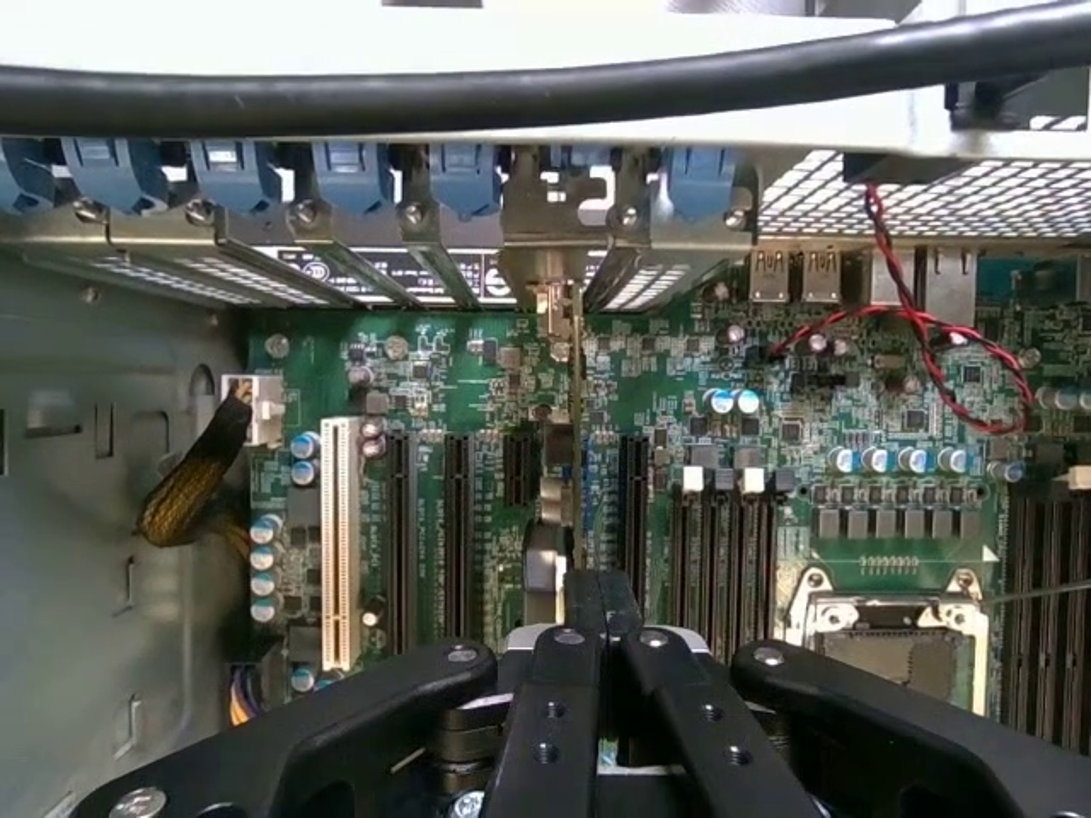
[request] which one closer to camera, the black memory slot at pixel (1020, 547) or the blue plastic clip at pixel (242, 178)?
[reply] blue plastic clip
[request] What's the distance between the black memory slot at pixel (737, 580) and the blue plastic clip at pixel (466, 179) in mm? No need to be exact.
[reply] 180
